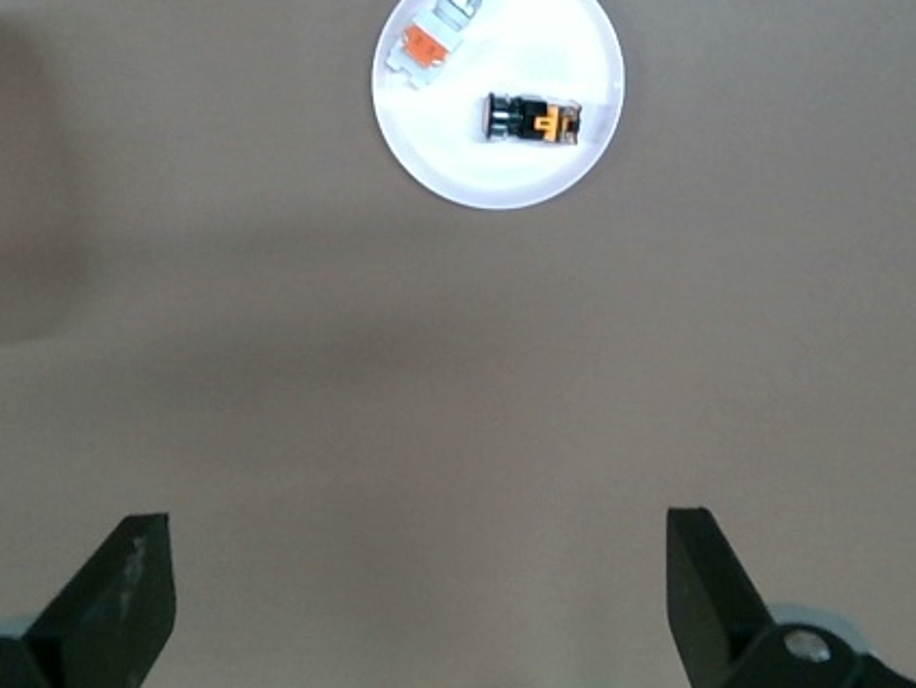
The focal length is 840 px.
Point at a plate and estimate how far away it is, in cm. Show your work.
Location: (539, 37)
Edge pixels: (372, 82), (624, 82)
Size in pixels = 624 - 372 = 252 px
Real size ≈ 18.6 cm
Distance = focal length * real size / size in pixels = 840 * 18.6 / 252 = 62.0 cm
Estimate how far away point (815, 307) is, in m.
0.651
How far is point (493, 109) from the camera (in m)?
0.622
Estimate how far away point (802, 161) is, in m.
0.634
